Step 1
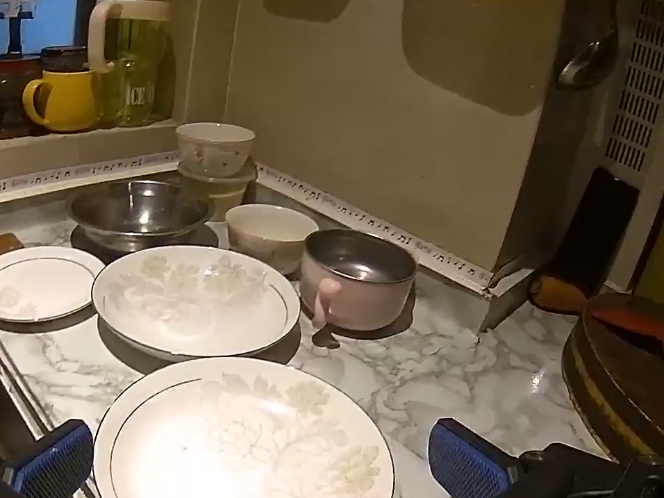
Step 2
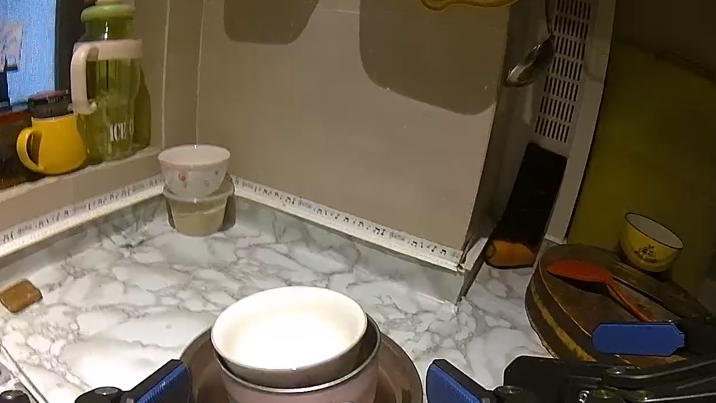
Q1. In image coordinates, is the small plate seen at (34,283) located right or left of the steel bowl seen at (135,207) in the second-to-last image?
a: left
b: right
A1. a

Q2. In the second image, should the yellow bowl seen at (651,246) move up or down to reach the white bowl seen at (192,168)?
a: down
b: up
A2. b

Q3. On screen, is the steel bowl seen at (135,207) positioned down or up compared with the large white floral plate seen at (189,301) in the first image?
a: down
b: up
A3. b

